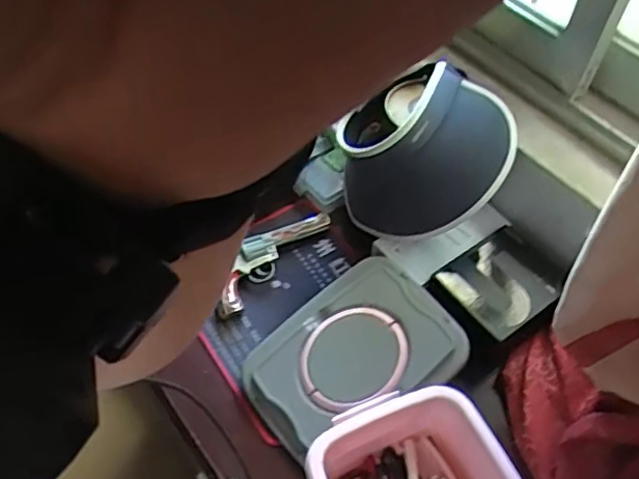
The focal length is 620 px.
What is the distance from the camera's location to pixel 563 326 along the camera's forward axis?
60.5 centimetres

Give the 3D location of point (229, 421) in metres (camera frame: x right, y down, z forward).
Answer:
(-0.107, 0.217, 0.738)

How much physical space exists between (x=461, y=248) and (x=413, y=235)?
6.7cm

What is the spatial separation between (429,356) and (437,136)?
0.258 meters

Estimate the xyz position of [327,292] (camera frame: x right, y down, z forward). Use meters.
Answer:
(0.010, 0.066, 0.767)

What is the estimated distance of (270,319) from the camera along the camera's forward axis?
2.680 feet

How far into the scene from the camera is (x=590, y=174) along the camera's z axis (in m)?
0.747

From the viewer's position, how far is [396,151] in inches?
28.64

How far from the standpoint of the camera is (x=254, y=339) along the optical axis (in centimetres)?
81.3

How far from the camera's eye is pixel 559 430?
2.281 ft

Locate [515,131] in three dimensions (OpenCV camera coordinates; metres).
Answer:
(0.239, -0.132, 0.755)

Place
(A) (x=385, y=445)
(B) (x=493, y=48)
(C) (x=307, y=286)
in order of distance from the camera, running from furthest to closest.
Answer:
(C) (x=307, y=286) > (B) (x=493, y=48) > (A) (x=385, y=445)

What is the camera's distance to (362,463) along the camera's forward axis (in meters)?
0.672

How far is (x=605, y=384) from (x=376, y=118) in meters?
0.418

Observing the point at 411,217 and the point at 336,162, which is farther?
the point at 336,162

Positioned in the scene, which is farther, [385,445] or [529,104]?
[529,104]

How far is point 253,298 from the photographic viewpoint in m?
0.828

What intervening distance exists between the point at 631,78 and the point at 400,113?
0.943 ft

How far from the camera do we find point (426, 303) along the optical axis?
2.493 feet

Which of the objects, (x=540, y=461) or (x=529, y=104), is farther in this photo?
(x=529, y=104)

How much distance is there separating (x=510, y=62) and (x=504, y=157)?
12.2cm

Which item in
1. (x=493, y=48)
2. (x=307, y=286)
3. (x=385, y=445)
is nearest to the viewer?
(x=385, y=445)

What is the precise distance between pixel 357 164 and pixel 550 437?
384mm
